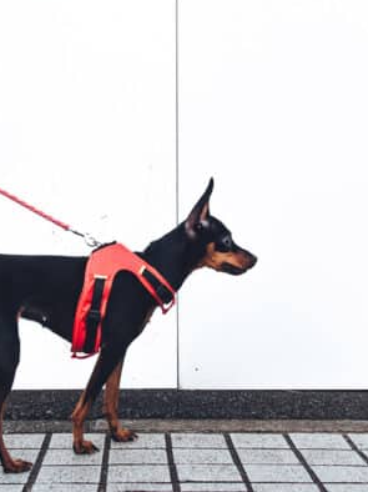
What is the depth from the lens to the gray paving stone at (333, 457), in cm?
240.6
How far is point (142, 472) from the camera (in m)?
2.27
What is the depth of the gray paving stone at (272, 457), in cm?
241.2
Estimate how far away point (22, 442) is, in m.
2.60
